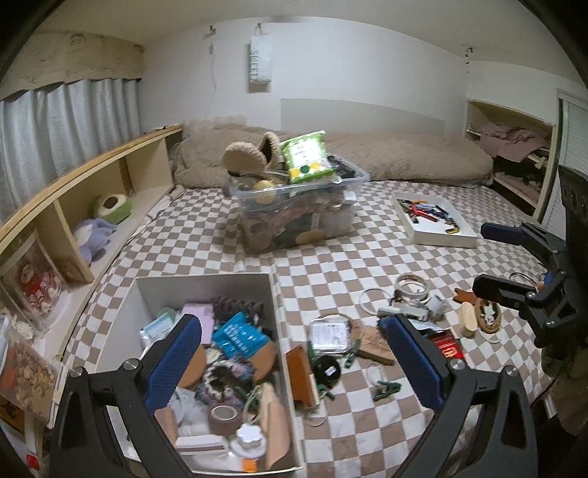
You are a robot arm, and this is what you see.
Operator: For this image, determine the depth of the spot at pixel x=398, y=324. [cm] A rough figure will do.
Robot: approximately 10 cm
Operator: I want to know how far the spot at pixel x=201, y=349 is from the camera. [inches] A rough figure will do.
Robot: approximately 12 in
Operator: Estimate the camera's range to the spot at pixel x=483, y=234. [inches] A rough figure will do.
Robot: approximately 7 in
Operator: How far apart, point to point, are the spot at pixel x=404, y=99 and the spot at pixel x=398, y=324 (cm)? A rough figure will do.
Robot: approximately 156 cm
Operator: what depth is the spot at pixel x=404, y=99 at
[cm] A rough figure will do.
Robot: approximately 108 cm
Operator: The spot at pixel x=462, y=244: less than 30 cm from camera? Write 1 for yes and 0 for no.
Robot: 0
